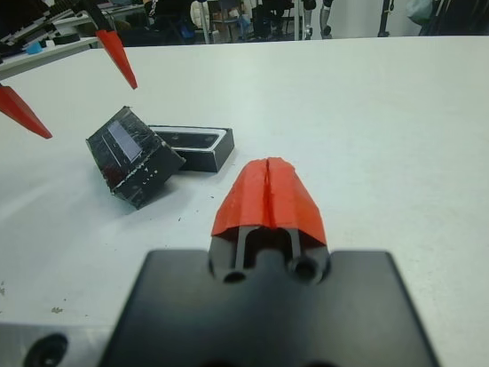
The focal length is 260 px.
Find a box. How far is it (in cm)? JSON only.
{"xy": [135, 161], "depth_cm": 20.3}
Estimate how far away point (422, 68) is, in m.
0.41
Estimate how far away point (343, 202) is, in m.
0.20
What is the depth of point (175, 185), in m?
0.23
